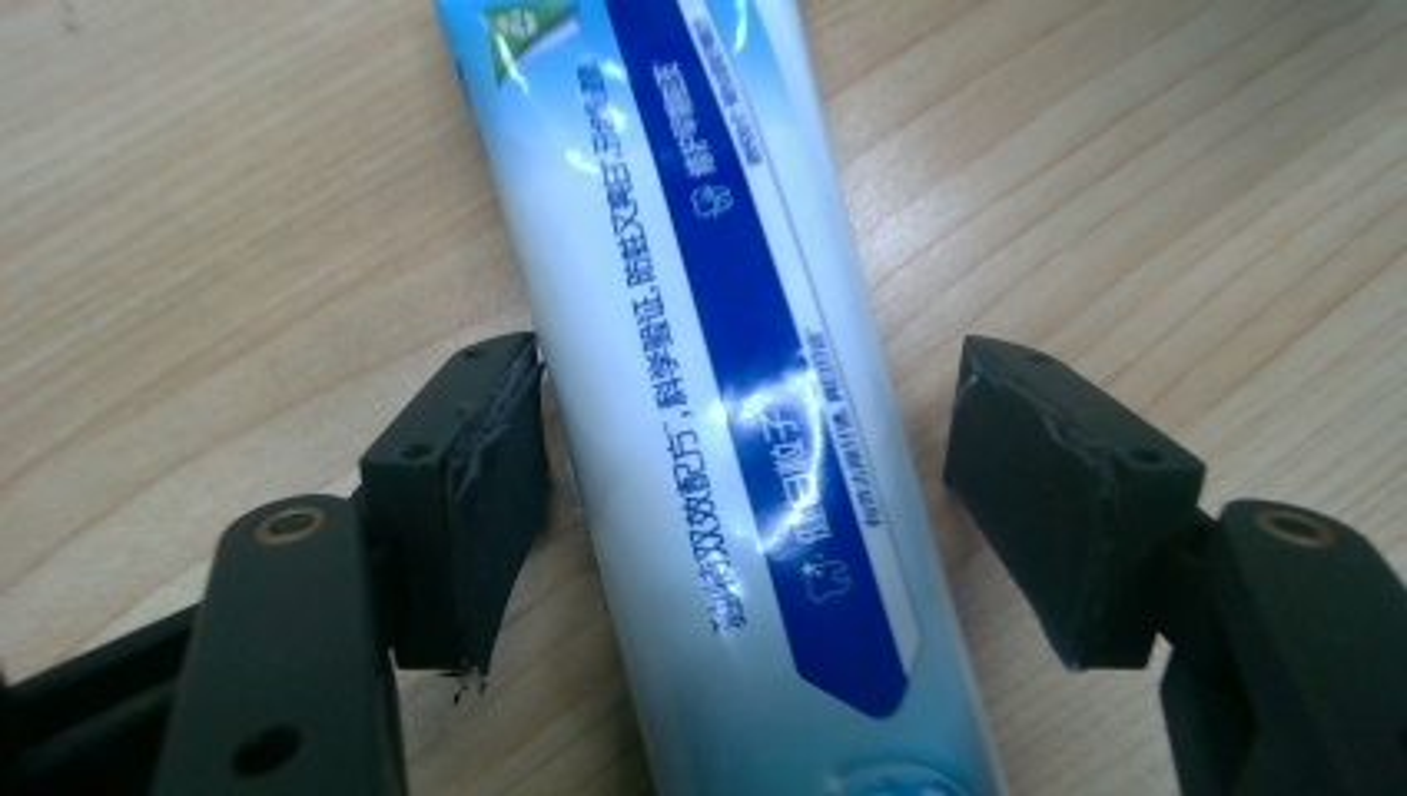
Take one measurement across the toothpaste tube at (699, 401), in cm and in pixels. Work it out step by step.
Actual size ~ 3.9 cm
Edge pixels: (569, 436), (880, 353)
Apparent size = sqrt((880 - 569)**2 + (436 - 353)**2) = 322 px
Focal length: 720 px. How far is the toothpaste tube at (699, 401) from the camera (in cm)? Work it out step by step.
Distance = focal length * actual size / apparent size = 720 * 3.9 / 322 = 8.7 cm
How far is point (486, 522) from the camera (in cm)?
7.6
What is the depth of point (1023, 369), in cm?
8.5
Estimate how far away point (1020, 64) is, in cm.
12.2
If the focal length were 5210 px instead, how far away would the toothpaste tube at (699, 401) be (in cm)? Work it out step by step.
Distance = focal length * actual size / apparent size = 5210 * 3.9 / 322 = 63.1 cm
